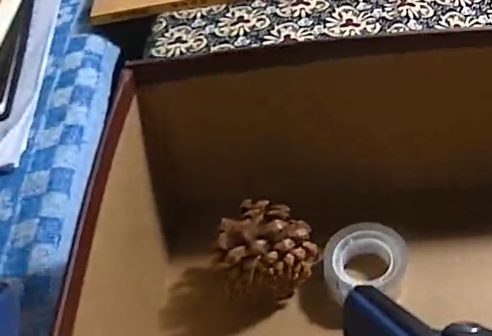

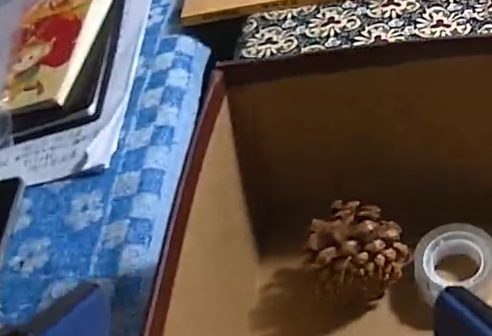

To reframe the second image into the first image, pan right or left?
Right.

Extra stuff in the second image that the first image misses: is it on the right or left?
Left.

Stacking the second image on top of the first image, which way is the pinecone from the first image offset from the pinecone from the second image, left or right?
Left.

